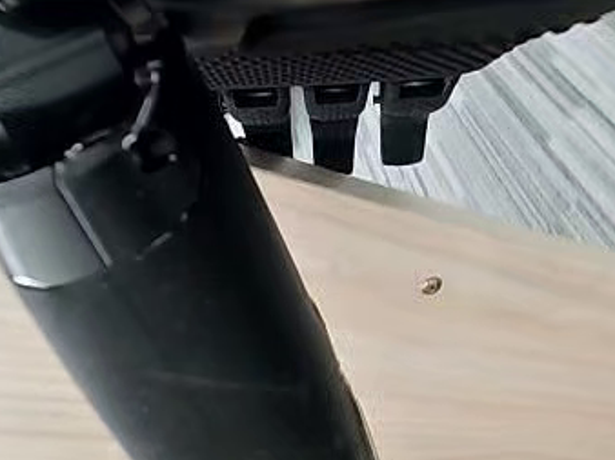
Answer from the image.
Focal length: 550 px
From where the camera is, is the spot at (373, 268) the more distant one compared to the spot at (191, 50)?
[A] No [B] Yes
B

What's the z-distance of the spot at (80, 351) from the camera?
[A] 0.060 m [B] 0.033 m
A

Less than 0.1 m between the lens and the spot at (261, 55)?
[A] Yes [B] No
A

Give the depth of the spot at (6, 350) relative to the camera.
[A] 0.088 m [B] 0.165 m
B

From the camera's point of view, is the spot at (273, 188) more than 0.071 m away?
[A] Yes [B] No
A

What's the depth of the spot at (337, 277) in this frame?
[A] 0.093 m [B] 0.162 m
B

